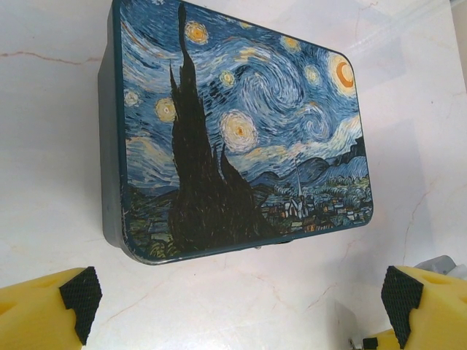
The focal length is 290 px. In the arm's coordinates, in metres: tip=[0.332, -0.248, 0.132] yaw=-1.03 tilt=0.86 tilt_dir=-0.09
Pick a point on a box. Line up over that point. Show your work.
Box: at (233, 131)
Going straight down, the gripper lands at: (140, 260)
Gap right in the image ≈ 0.023 m
Gap up in the image ≈ 0.068 m
Image right, in the arm's axes = (cos(yaw), sin(yaw)) = (cos(-1.03), sin(-1.03)) = (0.515, -0.857)
Image up, in the arm's axes = (-sin(yaw), cos(yaw)) = (0.857, 0.515)
Move = gap right × image right + gap up × image up = 0.023 × (0.515, -0.857) + 0.068 × (0.857, 0.515) = (0.070, 0.015) m
Target = tip + move = (0.332, -0.248) + (0.070, 0.015) = (0.402, -0.233) m
Length of the move = √(0.070² + 0.015²) = 0.072 m
Lined up already (within 0.02 m)? 0.072 ≥ 0.02, so no
